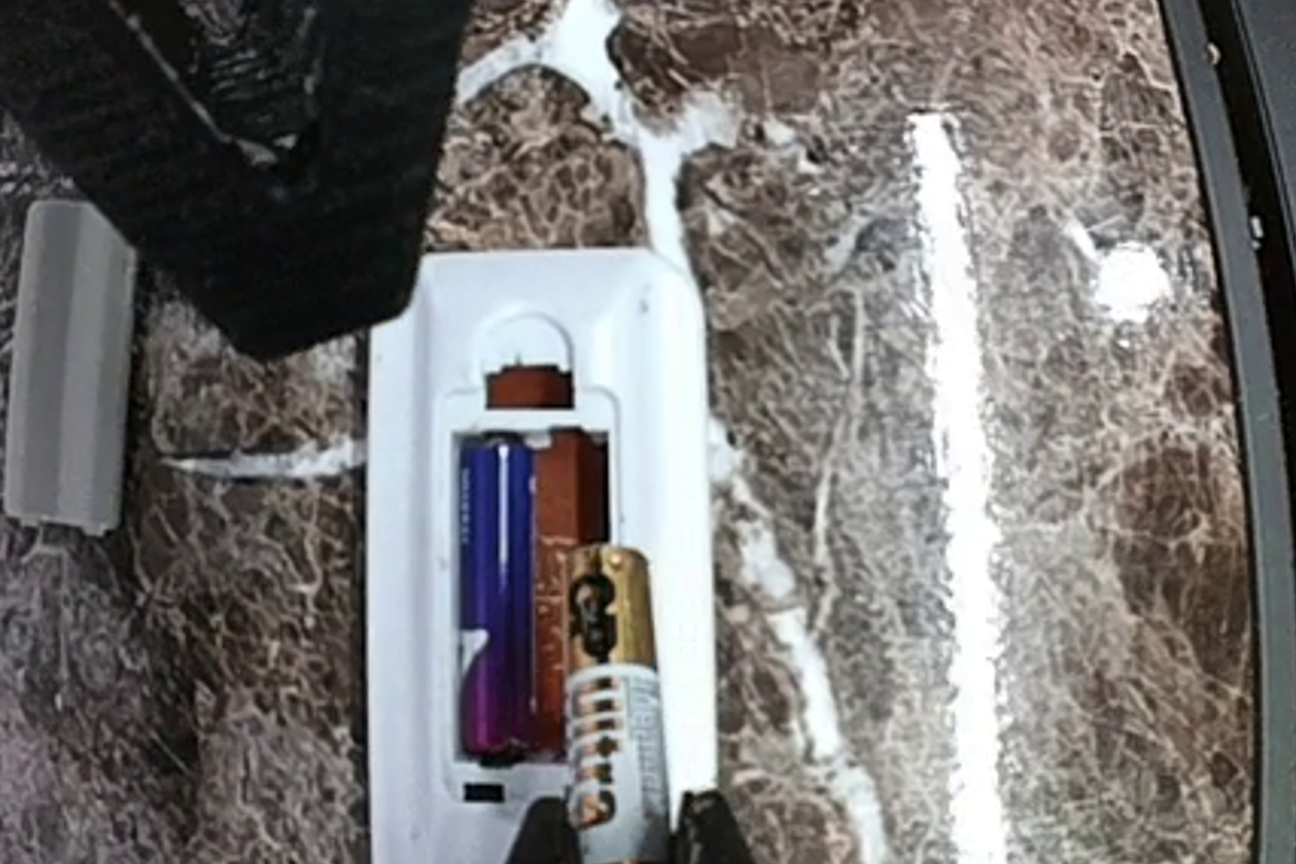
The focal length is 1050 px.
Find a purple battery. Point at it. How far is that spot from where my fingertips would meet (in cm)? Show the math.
Where the fingertips would meet: at (632, 836), depth ≈ 9.2 cm
Purple battery: at (494, 463), depth ≈ 14.0 cm
Forward = object depth - fingertip depth = 14.0 - 9.2 = 4.8 cm
Right of the fingertips ≈ -1.8 cm
Down from the fingertips ≈ -3.0 cm
Distance = √(forward² + right² + down²) = √(4.8² + (-1.8)² + (-3.0)²) = 5.9 cm
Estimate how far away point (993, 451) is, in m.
0.158
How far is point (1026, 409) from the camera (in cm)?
15.9
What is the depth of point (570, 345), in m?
0.143
